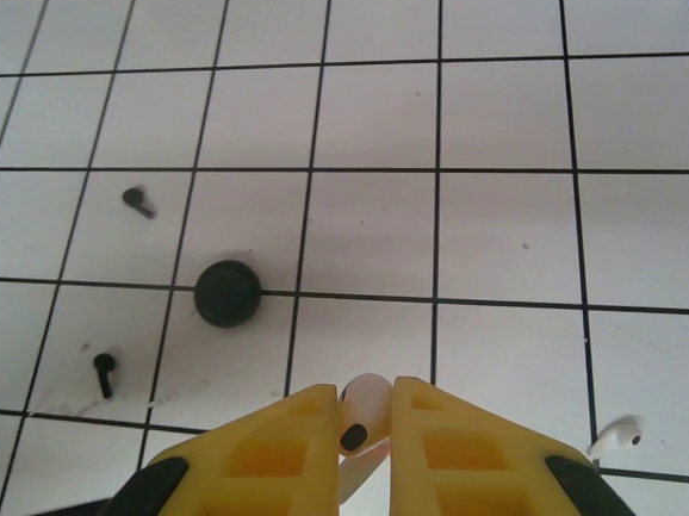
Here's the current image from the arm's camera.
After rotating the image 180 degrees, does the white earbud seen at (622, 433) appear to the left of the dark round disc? yes
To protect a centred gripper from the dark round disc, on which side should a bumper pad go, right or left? left
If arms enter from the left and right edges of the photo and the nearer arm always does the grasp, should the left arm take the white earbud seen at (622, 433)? no
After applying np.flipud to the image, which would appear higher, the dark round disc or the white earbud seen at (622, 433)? the white earbud
